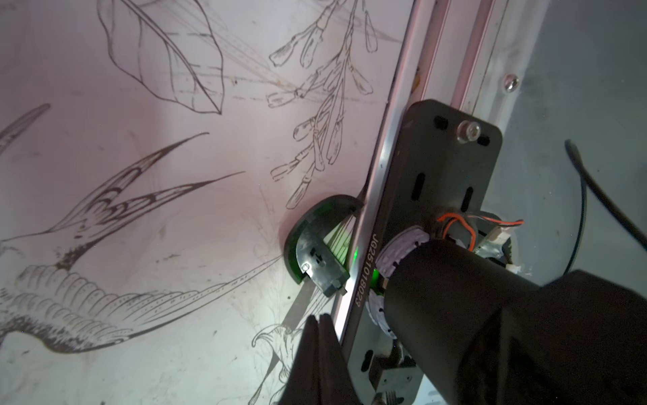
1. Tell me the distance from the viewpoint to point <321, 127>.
12.0 cm.
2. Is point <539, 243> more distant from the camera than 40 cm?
No.
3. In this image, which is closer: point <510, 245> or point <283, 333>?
Point <283, 333>.
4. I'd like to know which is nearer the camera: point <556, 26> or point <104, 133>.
Point <104, 133>.
